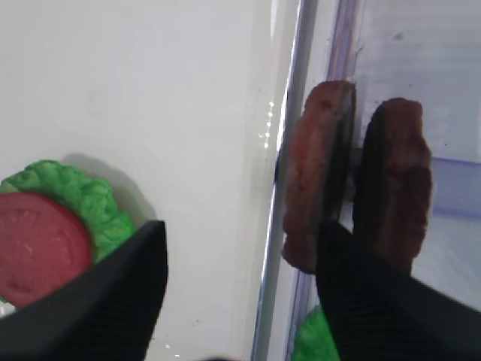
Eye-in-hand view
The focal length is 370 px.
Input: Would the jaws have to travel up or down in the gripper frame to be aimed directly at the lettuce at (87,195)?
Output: Down
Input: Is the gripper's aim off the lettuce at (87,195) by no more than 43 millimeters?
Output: Nope
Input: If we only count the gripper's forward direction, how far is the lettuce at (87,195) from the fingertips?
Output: 11.1 centimeters
